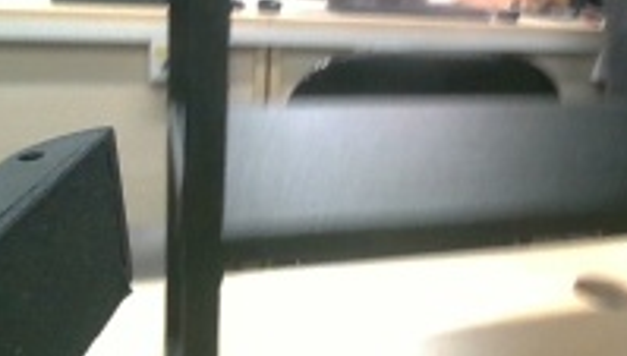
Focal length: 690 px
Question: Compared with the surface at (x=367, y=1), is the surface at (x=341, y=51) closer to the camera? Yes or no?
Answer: yes

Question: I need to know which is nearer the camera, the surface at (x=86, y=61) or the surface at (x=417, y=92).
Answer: Pretty sure it's the surface at (x=417, y=92).

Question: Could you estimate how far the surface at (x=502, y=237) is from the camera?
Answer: Depth: 0.8 ft.

